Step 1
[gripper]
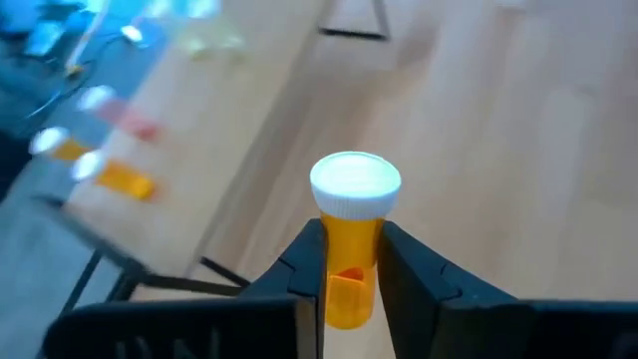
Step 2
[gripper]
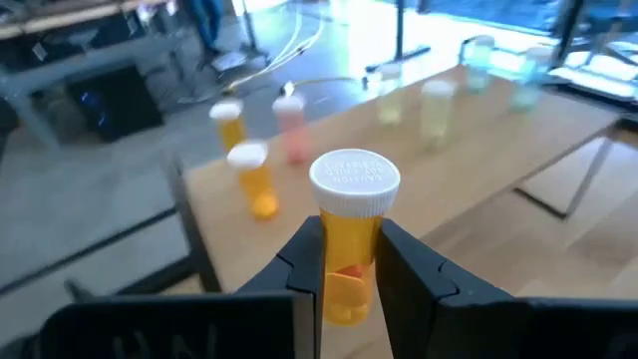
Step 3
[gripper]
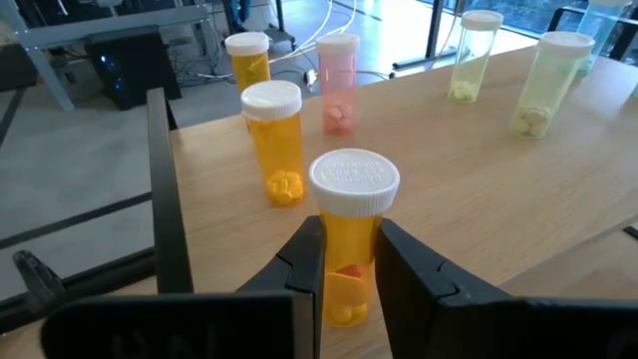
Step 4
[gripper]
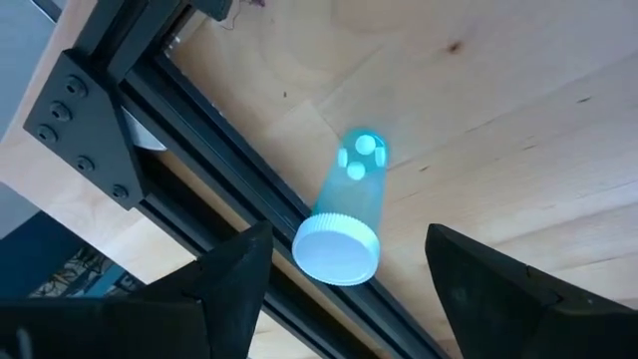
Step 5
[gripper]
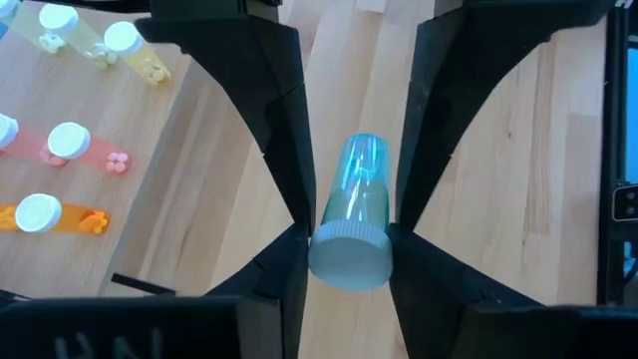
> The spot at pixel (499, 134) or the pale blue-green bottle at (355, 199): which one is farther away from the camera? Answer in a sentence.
Looking at the spot at pixel (499, 134) and the pale blue-green bottle at (355, 199), the one further back is the spot at pixel (499, 134).
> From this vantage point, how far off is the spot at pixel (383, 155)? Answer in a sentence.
The camera sees the spot at pixel (383, 155) at a depth of 0.132m.
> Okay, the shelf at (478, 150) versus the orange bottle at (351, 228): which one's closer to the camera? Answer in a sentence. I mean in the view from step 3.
Looking at the shelf at (478, 150) and the orange bottle at (351, 228), what sits nearer the lens is the orange bottle.
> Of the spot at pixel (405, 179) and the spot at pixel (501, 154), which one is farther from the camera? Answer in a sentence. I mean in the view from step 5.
Out of the spot at pixel (501, 154) and the spot at pixel (405, 179), the one further from the camera is the spot at pixel (501, 154).
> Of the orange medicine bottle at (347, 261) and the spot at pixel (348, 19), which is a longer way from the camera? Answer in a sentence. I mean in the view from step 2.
Ranking the orange medicine bottle at (347, 261) and the spot at pixel (348, 19) by depth, the farther comes out as the spot at pixel (348, 19).
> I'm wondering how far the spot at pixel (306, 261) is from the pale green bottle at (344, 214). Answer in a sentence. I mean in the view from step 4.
The distance of the pale green bottle at (344, 214) from the spot at pixel (306, 261) is about 0.019m.
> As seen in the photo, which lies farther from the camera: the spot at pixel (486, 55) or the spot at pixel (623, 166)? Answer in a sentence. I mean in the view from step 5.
Measured from the camera, the farther of the spot at pixel (486, 55) and the spot at pixel (623, 166) is the spot at pixel (623, 166).
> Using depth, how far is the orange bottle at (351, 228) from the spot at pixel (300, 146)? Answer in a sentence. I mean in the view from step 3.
Between the orange bottle at (351, 228) and the spot at pixel (300, 146), the distance is 0.080m.
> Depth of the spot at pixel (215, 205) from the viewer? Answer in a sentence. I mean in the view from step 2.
The camera's distance to the spot at pixel (215, 205) comes out to 0.289m.
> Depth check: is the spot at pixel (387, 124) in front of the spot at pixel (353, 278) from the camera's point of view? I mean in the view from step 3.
no
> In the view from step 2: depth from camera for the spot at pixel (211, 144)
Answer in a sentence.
The camera sees the spot at pixel (211, 144) at a depth of 2.156m.
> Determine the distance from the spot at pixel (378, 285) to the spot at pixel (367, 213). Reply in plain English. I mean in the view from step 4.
Straight-line distance, the spot at pixel (378, 285) to the spot at pixel (367, 213): 0.114m.
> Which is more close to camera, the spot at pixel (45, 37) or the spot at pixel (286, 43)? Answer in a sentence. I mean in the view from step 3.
Of the spot at pixel (45, 37) and the spot at pixel (286, 43), the shallower in depth is the spot at pixel (45, 37).
